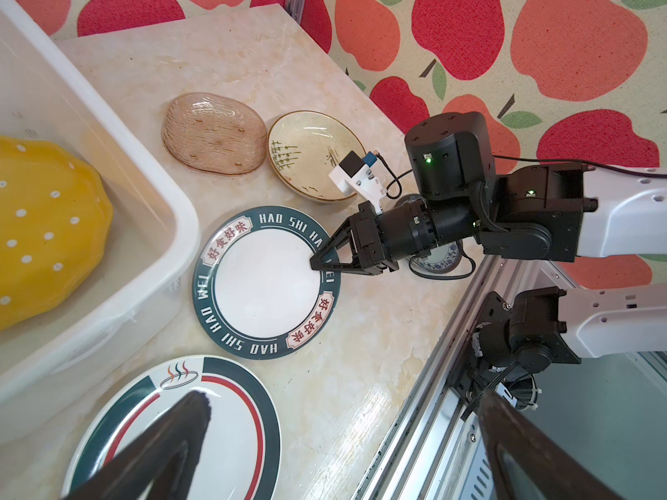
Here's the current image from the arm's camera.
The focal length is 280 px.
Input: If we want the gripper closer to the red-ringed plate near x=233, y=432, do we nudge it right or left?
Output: Left.
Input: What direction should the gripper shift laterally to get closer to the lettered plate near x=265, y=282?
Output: Left.
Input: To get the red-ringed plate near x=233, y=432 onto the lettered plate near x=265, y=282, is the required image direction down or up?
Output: Up.
